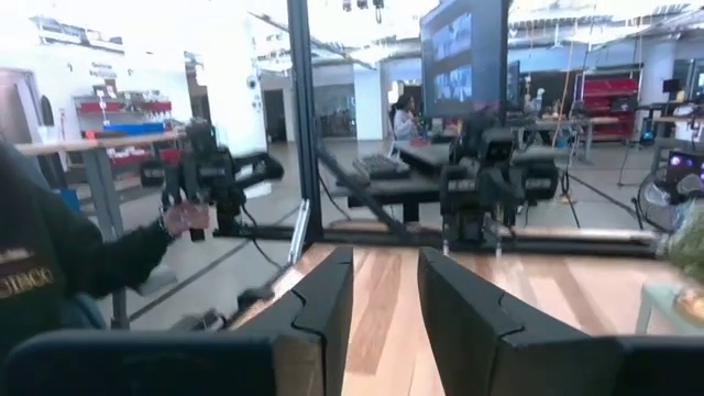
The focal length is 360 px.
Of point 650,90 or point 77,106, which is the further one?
point 650,90

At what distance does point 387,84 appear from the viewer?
5030 mm

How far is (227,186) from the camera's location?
2.690ft

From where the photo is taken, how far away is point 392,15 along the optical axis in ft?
16.143

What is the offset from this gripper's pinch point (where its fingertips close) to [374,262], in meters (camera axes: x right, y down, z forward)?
(0.036, 0.110, 0.630)

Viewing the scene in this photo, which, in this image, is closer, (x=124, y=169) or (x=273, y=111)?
(x=124, y=169)

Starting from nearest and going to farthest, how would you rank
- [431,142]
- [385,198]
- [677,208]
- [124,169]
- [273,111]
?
[385,198] < [431,142] < [677,208] < [124,169] < [273,111]

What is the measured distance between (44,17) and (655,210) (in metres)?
6.214

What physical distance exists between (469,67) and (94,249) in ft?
3.558

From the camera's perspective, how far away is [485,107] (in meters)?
1.031

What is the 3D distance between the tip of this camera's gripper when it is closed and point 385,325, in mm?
445

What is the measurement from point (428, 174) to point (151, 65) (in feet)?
14.945

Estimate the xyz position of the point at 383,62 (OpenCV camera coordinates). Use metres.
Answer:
(0.441, -1.932, 5.023)

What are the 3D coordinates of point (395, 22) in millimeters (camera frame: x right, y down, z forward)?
(602, -2451, 4938)

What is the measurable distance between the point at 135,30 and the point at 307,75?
4.747m

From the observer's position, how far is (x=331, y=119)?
203.39 inches

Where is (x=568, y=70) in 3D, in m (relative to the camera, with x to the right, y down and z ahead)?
(3.124, -1.862, 5.140)

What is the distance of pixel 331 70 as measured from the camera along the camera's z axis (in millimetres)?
5088

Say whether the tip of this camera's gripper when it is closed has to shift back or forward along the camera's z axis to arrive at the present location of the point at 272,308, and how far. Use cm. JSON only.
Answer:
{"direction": "back", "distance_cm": 4.2}

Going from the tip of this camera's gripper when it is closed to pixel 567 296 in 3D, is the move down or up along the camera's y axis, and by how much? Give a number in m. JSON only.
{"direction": "down", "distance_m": 0.136}

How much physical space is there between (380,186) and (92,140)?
3075mm

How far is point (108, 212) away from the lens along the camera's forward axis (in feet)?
10.387

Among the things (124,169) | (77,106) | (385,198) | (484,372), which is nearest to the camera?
(484,372)

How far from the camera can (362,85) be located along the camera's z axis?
5.029 meters

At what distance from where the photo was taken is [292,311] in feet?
0.216

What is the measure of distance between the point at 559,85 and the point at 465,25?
5.023m

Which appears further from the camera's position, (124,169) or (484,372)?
(124,169)
